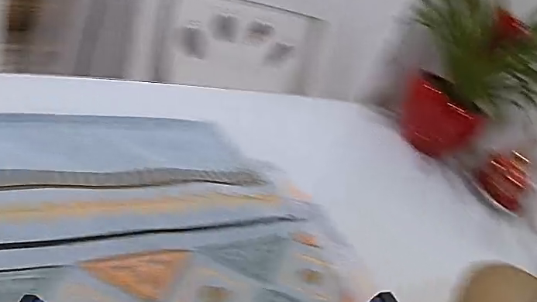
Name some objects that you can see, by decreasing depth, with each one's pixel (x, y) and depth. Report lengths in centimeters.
1. red flower pot: [435, 125]; 72.2 cm
2. small red object: [504, 178]; 67.6 cm
3. small red object: [507, 27]; 63.9 cm

